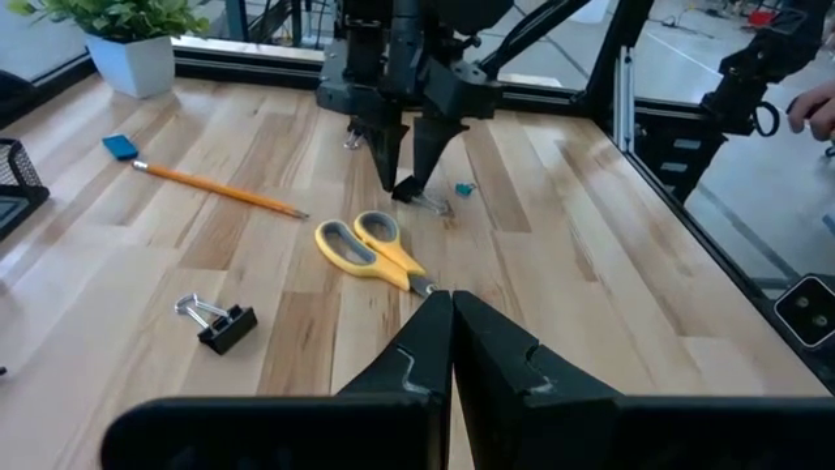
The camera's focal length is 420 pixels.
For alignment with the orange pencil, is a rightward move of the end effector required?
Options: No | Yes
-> No
